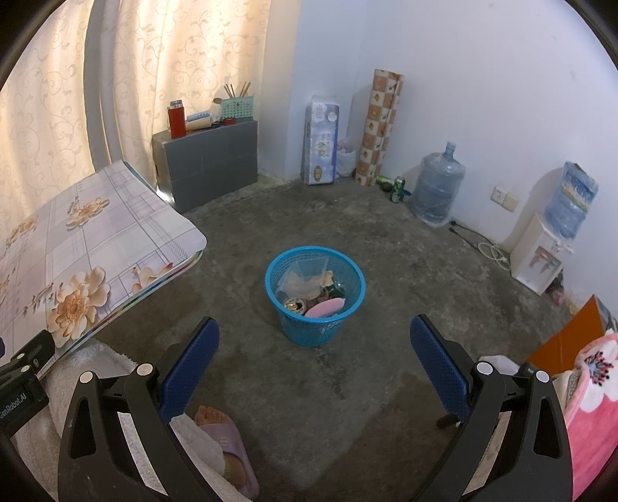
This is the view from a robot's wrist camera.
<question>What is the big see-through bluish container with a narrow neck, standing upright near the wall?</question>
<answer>It is a large plastic water jug.</answer>
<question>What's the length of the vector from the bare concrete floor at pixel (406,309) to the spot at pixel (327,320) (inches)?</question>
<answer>16.8 inches</answer>
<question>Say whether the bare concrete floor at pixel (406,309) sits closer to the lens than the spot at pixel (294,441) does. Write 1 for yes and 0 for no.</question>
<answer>0</answer>
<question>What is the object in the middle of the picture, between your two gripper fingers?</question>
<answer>A blue plastic basket</answer>
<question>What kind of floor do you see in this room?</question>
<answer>It is a bare, dark grey concrete floor.</answer>
